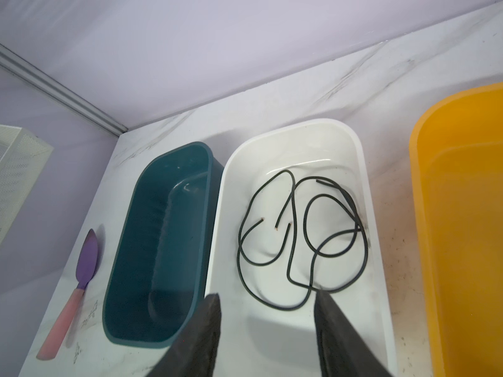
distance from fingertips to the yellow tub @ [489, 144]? 255 millimetres
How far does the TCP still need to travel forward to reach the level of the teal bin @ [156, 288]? 163 millimetres
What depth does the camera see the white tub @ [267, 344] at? 227 millimetres
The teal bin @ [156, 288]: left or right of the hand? Left
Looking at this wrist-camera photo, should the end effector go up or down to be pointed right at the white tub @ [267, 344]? Down
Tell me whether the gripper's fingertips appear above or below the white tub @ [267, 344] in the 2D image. Above
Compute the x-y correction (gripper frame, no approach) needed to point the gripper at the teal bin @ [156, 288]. 165 millimetres left; 197 millimetres down
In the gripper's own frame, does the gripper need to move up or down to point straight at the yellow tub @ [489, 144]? Up
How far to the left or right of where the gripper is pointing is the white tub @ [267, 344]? 4 millimetres right
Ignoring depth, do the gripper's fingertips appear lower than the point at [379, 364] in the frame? No
